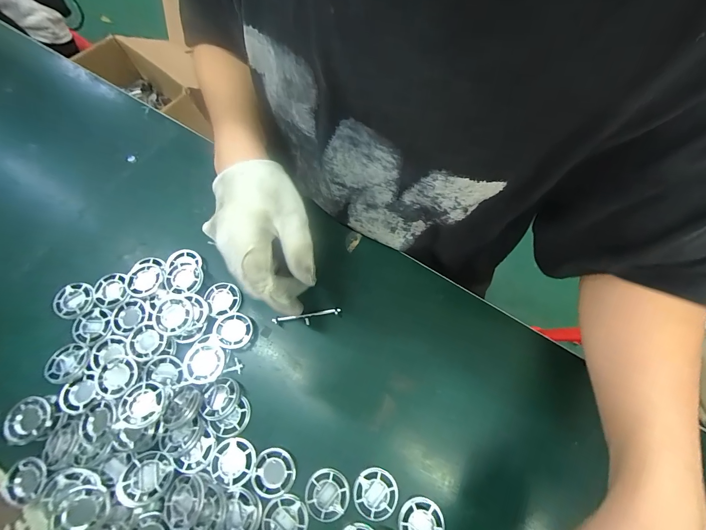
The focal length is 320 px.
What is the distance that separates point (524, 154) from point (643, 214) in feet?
0.34

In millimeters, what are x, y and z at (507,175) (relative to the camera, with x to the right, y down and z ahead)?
(113, -65, 232)

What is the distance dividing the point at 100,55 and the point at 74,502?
0.92 m

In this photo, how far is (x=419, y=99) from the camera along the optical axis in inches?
7.97

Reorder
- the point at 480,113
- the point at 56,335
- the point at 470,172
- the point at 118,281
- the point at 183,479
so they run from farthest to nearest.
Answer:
1. the point at 56,335
2. the point at 118,281
3. the point at 183,479
4. the point at 470,172
5. the point at 480,113

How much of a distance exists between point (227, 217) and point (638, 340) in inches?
13.86

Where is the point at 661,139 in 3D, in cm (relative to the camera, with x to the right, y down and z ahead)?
(17.2, -7.0, 17.7)

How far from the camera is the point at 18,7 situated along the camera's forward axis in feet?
2.35

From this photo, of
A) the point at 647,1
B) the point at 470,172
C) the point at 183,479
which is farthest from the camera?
the point at 183,479

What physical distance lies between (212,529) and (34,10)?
107.8cm

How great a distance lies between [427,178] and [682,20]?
149 millimetres

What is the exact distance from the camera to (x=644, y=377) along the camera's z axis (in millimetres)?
245

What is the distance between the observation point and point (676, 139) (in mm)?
175

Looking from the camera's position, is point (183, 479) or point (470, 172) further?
point (183, 479)

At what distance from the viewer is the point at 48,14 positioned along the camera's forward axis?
742 millimetres

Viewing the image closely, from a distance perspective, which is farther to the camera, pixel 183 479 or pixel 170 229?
pixel 170 229

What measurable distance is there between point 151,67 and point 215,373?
0.88 metres

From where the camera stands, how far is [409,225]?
0.35 meters

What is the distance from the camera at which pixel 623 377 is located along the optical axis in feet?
0.83

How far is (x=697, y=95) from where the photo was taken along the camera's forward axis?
153mm

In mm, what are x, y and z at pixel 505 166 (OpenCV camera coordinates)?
(108, -69, 224)

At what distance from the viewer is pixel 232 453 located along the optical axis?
293 mm

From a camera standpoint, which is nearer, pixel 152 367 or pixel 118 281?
pixel 152 367
